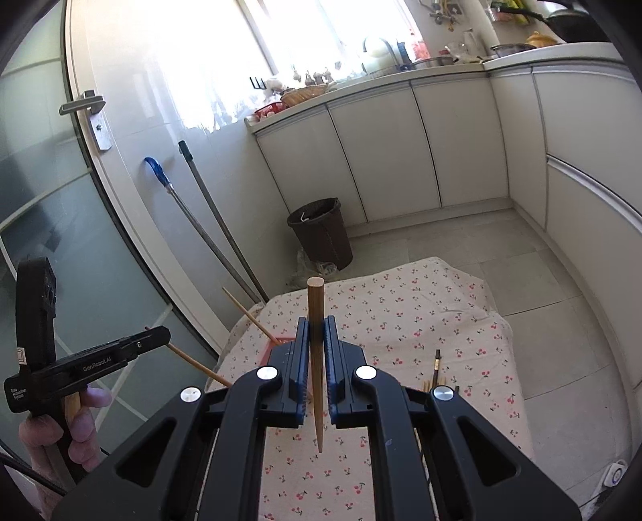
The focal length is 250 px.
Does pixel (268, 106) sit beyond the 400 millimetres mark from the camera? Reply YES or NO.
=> YES
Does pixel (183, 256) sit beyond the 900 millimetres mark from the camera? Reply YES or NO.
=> NO
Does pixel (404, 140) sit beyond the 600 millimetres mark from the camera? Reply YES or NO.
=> YES
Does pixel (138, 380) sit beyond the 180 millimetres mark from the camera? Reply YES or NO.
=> YES
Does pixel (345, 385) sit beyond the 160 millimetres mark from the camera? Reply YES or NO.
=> NO
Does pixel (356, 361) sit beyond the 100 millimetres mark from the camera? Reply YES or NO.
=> NO
